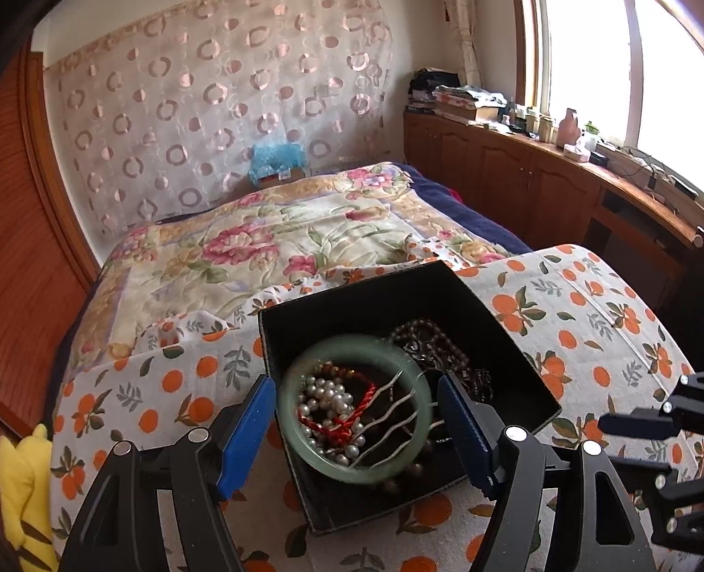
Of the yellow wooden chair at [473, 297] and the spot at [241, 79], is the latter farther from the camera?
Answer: I can't find the yellow wooden chair in this picture.
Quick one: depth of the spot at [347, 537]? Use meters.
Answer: ~0.109 meters
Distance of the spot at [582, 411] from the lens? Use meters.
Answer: ~0.144 meters
